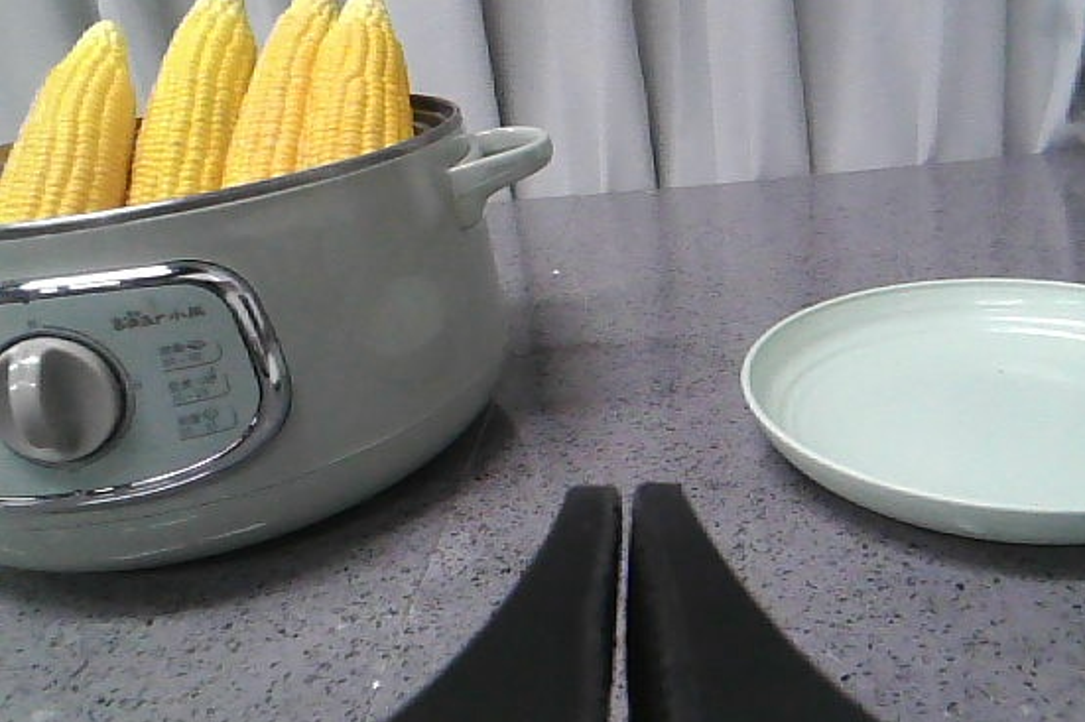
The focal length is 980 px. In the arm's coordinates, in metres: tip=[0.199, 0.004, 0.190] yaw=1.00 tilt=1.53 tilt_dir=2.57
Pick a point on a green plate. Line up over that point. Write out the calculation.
Green plate: pixel (1015, 404)
Going straight down, the gripper lands: below the picture
Gap right in the picture ≈ 0.145 m
Gap up in the picture ≈ 0.245 m
Picture right, in the arm's axes = (cos(yaw), sin(yaw)) = (cos(1.00), sin(1.00)) = (0.540, 0.841)
Picture up, in the arm's axes = (-sin(yaw), cos(yaw)) = (-0.841, 0.540)
Move = gap right × picture right + gap up × picture up = 0.145 × (0.540, 0.841) + 0.245 × (-0.841, 0.540) = (-0.128, 0.254) m
Goal = tip + move = (0.199, 0.004) + (-0.128, 0.254) = (0.071, 0.258) m
Distance to move = √((-0.128)² + 0.254²) = 0.284 m
Lined up to begin with (within 0.02 m)? 0.284 ≥ 0.02, so no
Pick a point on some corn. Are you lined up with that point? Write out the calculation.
Corn: pixel (217, 91)
Going straight down, the gripper lands: below the picture
Gap right in the picture ≈ -0.185 m
Gap up in the picture ≈ 0.365 m
Picture right, in the arm's axes = (cos(yaw), sin(yaw)) = (cos(1.00), sin(1.00)) = (0.540, 0.841)
Picture up, in the arm's axes = (-sin(yaw), cos(yaw)) = (-0.841, 0.540)
Move = gap right × picture right + gap up × picture up = -0.185 × (0.540, 0.841) + 0.365 × (-0.841, 0.540) = (-0.407, 0.042) m
Goal = tip + move = (0.199, 0.004) + (-0.407, 0.042) = (-0.208, 0.046) m
Distance to move = √((-0.407)² + 0.042²) = 0.409 m
Lined up (within 0.02 m)? 0.409 ≥ 0.02, so no
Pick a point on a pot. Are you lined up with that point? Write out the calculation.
Pot: pixel (375, 323)
Going straight down, the gripper lands: below the picture
Gap right in the picture ≈ -0.090 m
Gap up in the picture ≈ 0.213 m
Picture right, in the arm's axes = (cos(yaw), sin(yaw)) = (cos(1.00), sin(1.00)) = (0.540, 0.841)
Picture up, in the arm's axes = (-sin(yaw), cos(yaw)) = (-0.841, 0.540)
Move = gap right × picture right + gap up × picture up = -0.090 × (0.540, 0.841) + 0.213 × (-0.841, 0.540) = (-0.228, 0.039) m
Goal = tip + move = (0.199, 0.004) + (-0.228, 0.039) = (-0.029, 0.043) m
Distance to move = √((-0.228)² + 0.039²) = 0.231 m
Lined up (within 0.02 m)? 0.231 ≥ 0.02, so no
